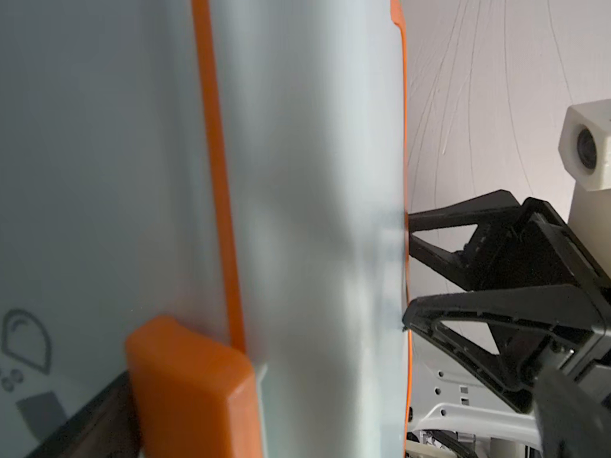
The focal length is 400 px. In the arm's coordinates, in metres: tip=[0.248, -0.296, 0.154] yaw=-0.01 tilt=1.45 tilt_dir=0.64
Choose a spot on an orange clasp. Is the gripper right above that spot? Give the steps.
Orange clasp: at (194, 415)
Going straight down, the gripper lands at: (29, 378)
Error right in the picture: about -0.020 m, ignoring height (the point only appears right of the landing spot because of the viewpoint)
Error up in the picture: about 0.002 m
Picture right, in the arm's axes = (cos(yaw), sin(yaw)) = (cos(-0.01), sin(-0.01)) = (1.000, -0.010)
Picture up, in the arm's axes = (-sin(yaw), cos(yaw)) = (0.010, 1.000)
Move = error right * picture right + error up * picture up = -0.020 * (1.000, -0.010) + 0.002 * (0.010, 1.000) = (-0.020, 0.002) m
Target = tip + move = (0.248, -0.296) + (-0.020, 0.002) = (0.228, -0.294) m
Length of the move = sqrt((-0.020)^2 + 0.002^2) = 0.02010 m
Lined up (within 0.02 m)? 0.02010 >= 0.02, so no
